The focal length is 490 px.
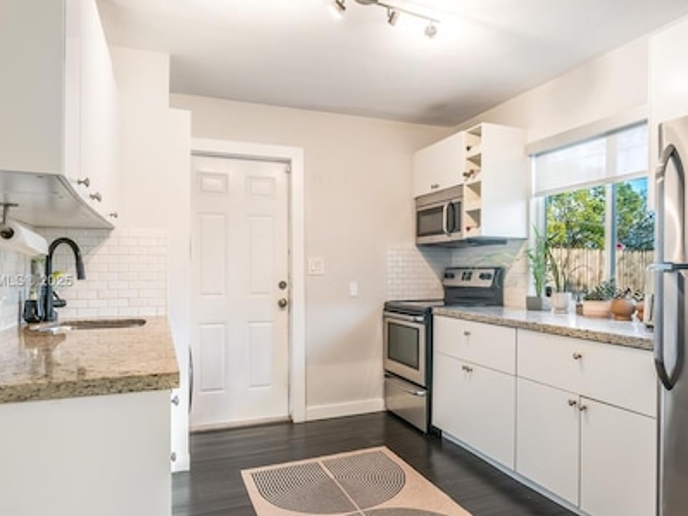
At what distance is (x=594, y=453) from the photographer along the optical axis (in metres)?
1.98

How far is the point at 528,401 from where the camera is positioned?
2.40 metres

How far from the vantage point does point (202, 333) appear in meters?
3.72

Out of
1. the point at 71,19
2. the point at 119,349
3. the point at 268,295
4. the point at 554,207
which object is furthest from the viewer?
the point at 268,295

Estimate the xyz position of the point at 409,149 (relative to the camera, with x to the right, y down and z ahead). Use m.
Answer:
(0.58, -0.92, 4.21)

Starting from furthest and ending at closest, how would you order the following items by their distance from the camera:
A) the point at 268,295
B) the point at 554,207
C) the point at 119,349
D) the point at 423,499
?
the point at 268,295, the point at 554,207, the point at 423,499, the point at 119,349

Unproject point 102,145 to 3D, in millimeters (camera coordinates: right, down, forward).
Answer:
(-948, -443, 2141)

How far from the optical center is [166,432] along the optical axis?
50.4 inches

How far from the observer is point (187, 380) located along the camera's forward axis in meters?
3.14

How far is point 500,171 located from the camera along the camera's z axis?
11.0 ft

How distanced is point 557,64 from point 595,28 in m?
0.45

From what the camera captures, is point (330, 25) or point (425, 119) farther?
point (425, 119)

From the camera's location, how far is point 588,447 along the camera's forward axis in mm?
2005

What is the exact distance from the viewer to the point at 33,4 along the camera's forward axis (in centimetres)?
130

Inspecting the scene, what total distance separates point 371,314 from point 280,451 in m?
1.31

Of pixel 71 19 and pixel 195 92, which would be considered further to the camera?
pixel 195 92

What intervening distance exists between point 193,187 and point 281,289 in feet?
3.18

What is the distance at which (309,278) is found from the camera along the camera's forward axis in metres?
3.88

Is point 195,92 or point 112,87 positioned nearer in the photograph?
point 112,87

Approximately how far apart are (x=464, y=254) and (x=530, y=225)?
0.76 meters

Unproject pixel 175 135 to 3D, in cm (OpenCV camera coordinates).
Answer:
(-96, -70, 306)

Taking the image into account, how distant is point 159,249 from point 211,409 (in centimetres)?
135

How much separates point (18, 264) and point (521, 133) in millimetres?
3059
